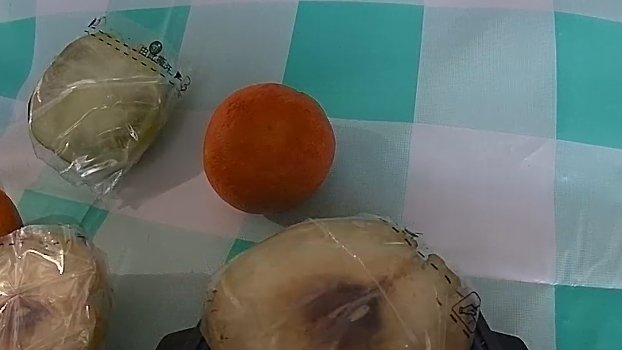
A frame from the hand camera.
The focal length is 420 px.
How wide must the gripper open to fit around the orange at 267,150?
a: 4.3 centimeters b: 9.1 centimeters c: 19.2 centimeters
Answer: a
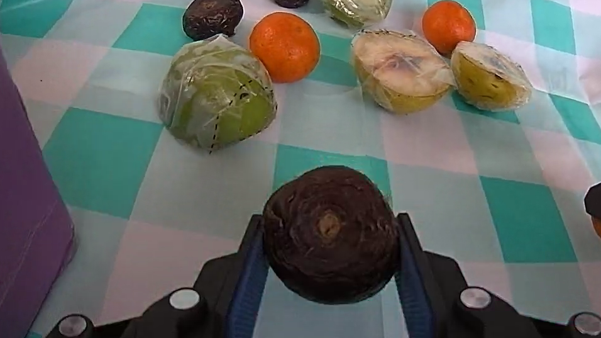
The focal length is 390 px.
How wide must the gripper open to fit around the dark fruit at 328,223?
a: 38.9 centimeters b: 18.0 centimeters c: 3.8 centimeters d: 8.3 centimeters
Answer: c
